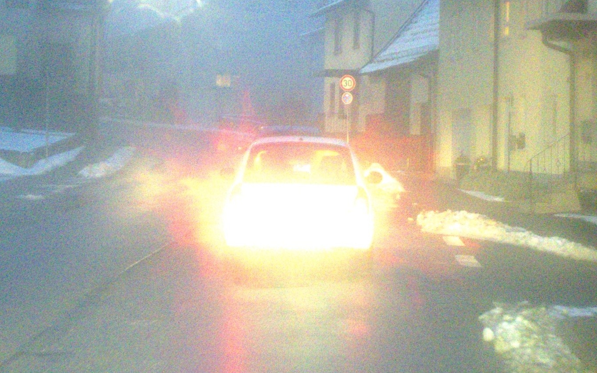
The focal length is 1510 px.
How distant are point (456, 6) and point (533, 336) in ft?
118

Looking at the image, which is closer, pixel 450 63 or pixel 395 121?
pixel 450 63

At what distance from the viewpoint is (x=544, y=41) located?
111ft

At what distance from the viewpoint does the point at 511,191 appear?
31.3 metres

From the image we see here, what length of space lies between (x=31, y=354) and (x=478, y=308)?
14.5 ft

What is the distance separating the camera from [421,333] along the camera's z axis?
1135 centimetres

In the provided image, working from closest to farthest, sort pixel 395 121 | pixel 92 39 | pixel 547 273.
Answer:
pixel 547 273
pixel 395 121
pixel 92 39

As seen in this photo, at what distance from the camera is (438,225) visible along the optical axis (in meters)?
23.3

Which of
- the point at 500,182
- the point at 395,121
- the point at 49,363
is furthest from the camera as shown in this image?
the point at 395,121

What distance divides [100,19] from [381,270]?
52.1m

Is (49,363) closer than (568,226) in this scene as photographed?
Yes

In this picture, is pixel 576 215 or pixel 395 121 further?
pixel 395 121

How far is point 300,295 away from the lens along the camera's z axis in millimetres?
14978

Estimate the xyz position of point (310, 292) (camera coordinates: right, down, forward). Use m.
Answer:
(0.12, 1.04, 14.88)

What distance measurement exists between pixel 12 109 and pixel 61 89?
2018mm

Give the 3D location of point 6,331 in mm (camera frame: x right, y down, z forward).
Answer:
(-2130, 1051, 11042)

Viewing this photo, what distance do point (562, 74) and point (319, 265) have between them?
17996mm

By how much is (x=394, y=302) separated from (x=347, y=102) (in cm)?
4366

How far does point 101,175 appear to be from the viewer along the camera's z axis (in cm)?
3858

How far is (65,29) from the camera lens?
65521 mm

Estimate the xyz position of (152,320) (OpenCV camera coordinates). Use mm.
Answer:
(-1150, 1051, 11933)

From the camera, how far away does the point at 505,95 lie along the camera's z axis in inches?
1495

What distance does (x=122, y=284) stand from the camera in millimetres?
14273
